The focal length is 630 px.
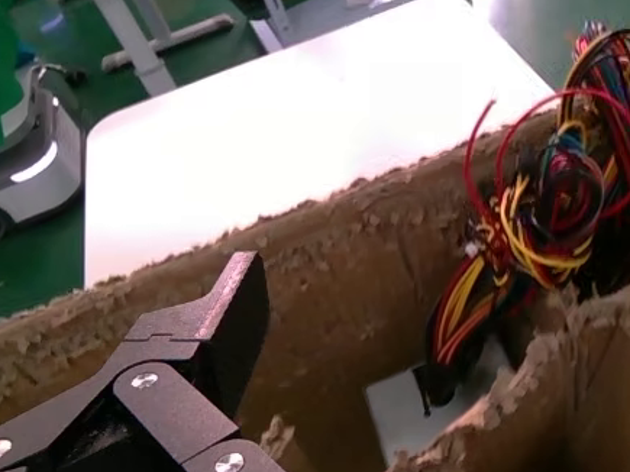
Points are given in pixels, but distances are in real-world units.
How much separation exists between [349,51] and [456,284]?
0.682m

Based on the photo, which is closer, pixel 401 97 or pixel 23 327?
pixel 23 327

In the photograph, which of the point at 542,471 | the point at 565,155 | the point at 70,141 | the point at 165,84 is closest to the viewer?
the point at 565,155

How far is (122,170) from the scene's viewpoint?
0.876m

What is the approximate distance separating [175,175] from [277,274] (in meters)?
0.547

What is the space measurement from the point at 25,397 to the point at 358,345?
0.537 feet

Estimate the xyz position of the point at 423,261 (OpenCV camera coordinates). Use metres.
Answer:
(0.058, 0.013, 0.330)

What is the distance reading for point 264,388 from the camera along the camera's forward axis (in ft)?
1.208

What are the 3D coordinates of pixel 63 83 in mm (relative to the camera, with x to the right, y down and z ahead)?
(-906, -562, 2513)

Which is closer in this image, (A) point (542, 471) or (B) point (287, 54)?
(A) point (542, 471)

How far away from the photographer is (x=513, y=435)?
0.255 metres

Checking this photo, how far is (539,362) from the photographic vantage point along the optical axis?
24.6 cm

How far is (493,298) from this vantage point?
0.289m

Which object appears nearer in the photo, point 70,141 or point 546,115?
point 546,115

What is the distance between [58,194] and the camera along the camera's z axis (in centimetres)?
192.7

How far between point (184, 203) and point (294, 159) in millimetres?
139

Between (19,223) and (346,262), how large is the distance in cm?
184.5

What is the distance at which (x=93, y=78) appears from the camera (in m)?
2.526

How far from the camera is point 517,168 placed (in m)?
0.284

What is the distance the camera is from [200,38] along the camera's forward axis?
2.487 meters

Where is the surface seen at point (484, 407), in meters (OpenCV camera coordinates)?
(0.067, 0.068, 0.244)

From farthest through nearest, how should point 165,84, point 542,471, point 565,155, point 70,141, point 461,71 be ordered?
point 70,141, point 165,84, point 461,71, point 542,471, point 565,155

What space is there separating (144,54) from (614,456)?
138.8 cm
